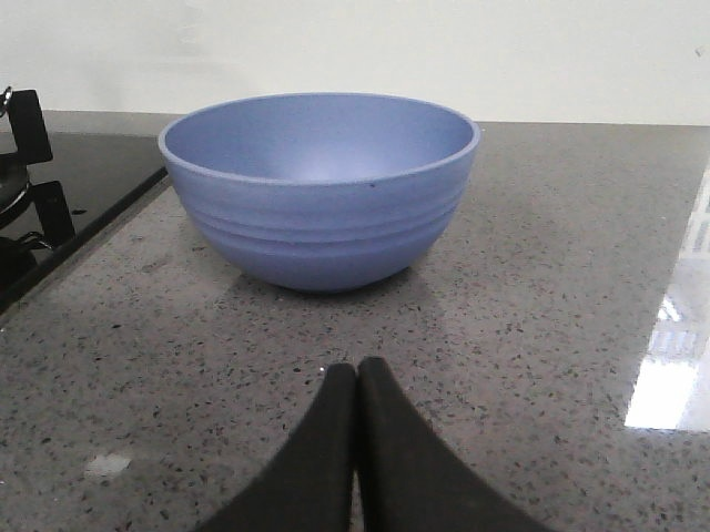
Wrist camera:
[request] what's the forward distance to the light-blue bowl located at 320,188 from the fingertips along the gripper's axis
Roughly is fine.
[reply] Approx. 0.09 metres.
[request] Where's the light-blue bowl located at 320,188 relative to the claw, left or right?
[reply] Left.
